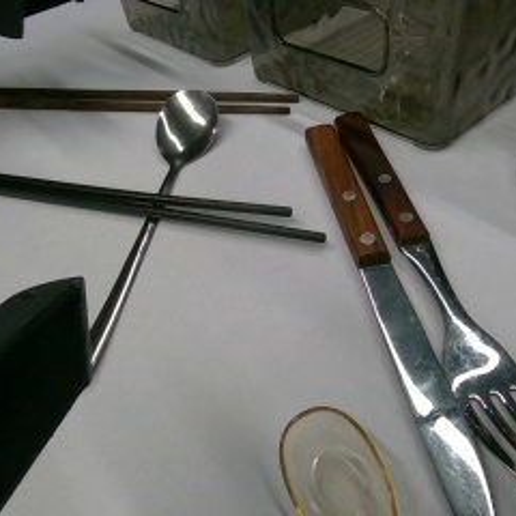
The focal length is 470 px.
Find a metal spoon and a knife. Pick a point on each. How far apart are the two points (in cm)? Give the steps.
Metal spoon: at (185, 121), depth: about 26.1 cm
Knife: at (443, 426), depth: about 13.7 cm
Gap in the image plane: about 15.9 cm
Depth gap = 26.1 - 13.7 = 12.4 cm
Total distance = sqrt(gap in the image plane^2 + depth gap^2) = sqrt(15.9^2 + 12.4^2) = 20.2 cm
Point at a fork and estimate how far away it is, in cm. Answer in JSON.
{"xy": [491, 385], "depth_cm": 14.3}
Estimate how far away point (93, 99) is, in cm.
32.0
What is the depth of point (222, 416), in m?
0.152
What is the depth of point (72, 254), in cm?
21.9
